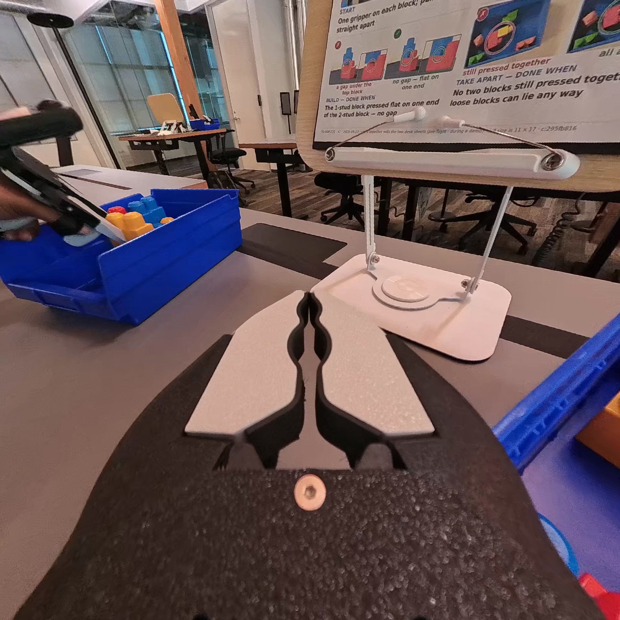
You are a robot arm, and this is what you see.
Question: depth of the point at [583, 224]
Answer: Depth: 209.2 cm.

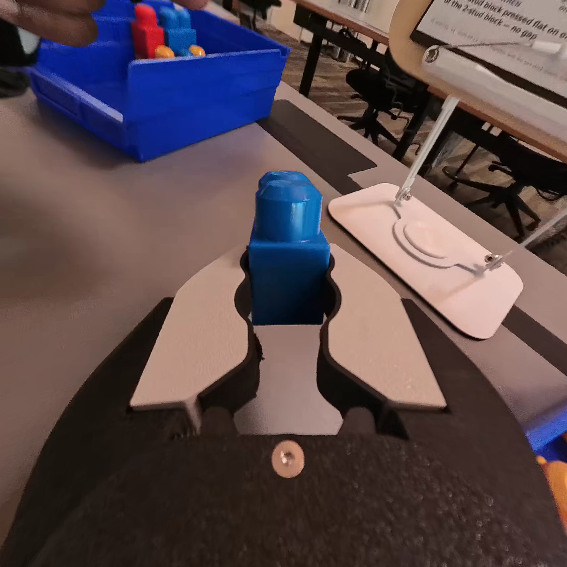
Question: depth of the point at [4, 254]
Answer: Depth: 20.8 cm.

